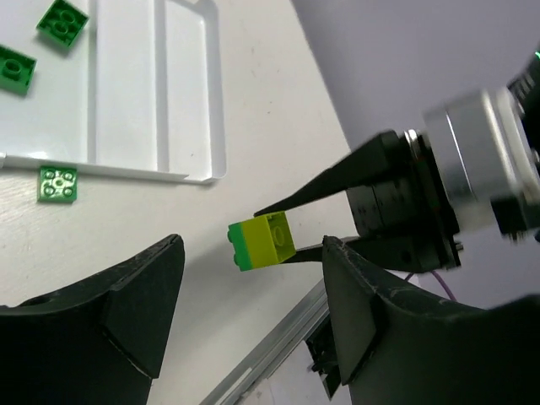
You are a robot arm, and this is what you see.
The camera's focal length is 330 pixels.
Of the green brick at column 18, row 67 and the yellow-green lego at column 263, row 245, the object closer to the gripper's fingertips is the yellow-green lego.
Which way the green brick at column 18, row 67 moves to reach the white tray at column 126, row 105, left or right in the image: right.
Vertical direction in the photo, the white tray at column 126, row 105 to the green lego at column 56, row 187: down.
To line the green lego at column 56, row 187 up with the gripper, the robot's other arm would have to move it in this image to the right.
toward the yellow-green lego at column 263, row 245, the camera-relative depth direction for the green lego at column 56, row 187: closer
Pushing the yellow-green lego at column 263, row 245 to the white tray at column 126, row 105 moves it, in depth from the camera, farther
